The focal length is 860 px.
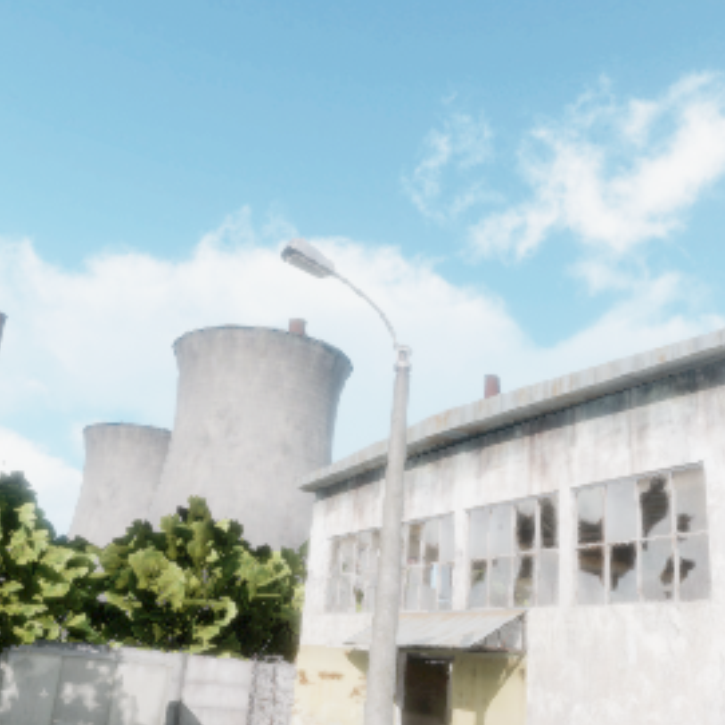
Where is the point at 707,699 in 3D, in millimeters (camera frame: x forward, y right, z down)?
(15349, 6049, 5988)

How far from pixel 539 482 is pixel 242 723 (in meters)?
18.3

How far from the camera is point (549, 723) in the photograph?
729 inches

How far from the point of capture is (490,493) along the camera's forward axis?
73.1 feet

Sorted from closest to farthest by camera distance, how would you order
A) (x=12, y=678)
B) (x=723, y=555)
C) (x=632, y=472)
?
(x=723, y=555), (x=632, y=472), (x=12, y=678)

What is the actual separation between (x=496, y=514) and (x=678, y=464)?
55.0 ft

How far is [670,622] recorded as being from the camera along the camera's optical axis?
53.9ft

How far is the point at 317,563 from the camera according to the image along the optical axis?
30143mm

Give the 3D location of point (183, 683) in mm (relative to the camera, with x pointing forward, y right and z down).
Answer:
(31741, -6769, 12117)

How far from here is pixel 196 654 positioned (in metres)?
33.2

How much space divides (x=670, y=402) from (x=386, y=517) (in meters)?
7.24

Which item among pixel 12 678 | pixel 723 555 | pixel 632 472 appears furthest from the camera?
pixel 12 678

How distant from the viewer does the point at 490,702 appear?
20.3 metres

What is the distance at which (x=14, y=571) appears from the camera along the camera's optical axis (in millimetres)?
24669

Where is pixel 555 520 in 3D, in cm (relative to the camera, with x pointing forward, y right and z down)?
(3355, 740, 622)

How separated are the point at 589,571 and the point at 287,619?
41.7 ft

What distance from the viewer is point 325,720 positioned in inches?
938

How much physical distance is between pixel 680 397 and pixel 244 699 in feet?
73.6

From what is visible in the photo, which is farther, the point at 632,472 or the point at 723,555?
the point at 632,472

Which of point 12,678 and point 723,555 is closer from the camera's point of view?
point 723,555

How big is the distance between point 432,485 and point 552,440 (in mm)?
5144

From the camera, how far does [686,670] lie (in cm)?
1588
